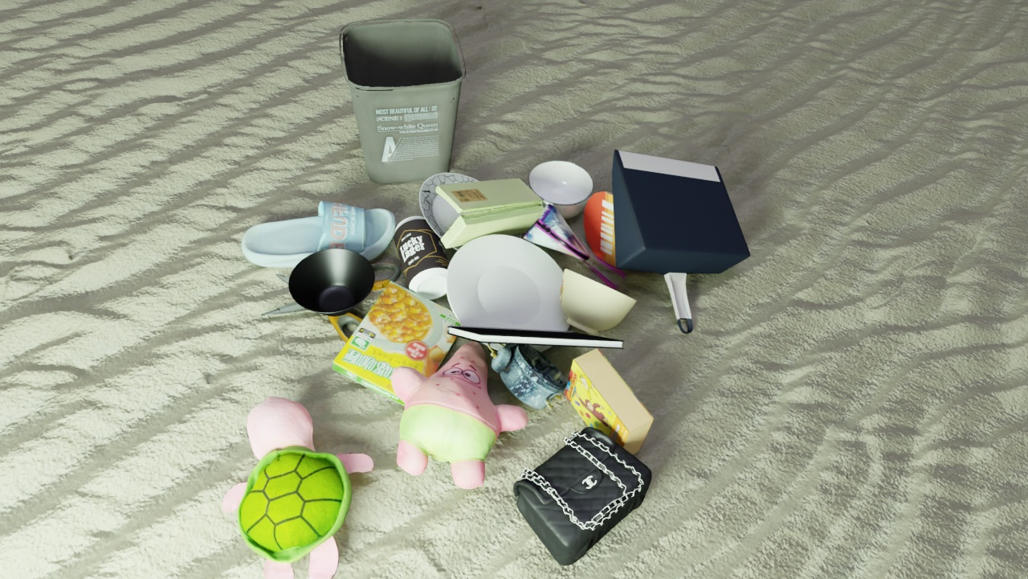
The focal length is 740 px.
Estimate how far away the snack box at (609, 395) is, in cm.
100.4
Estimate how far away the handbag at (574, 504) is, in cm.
91.6
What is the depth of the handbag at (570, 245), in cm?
118.1
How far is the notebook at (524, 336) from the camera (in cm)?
102.2
